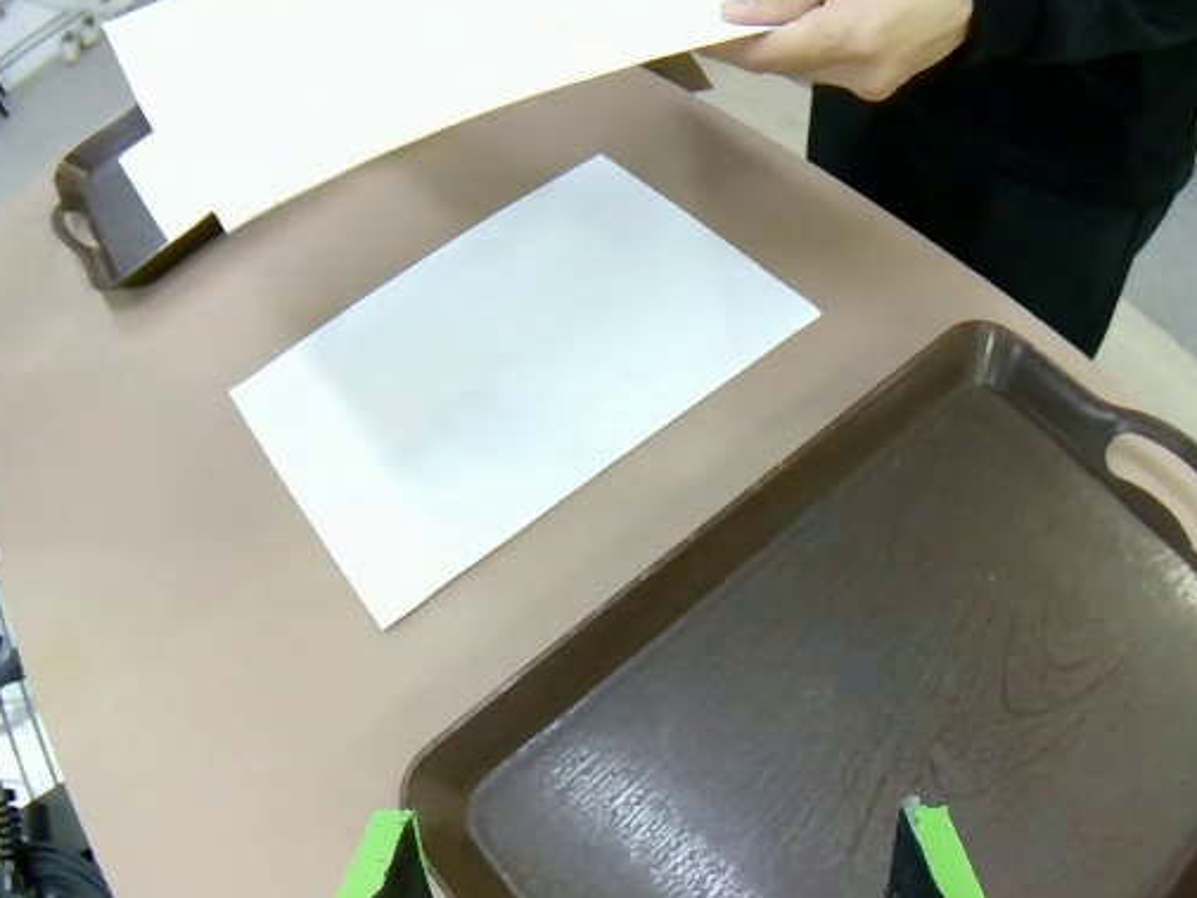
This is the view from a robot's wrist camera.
<question>the white sheet at [468, 394] how wide
Report lengths in centimeters. Tell me briefly.</question>
<answer>Close to 30.1 centimeters.</answer>
<question>which one closer to camera, the white sheet at [468, 394] or the tray at [942, 607]? Tell me briefly.</question>
<answer>Looks like the tray.</answer>
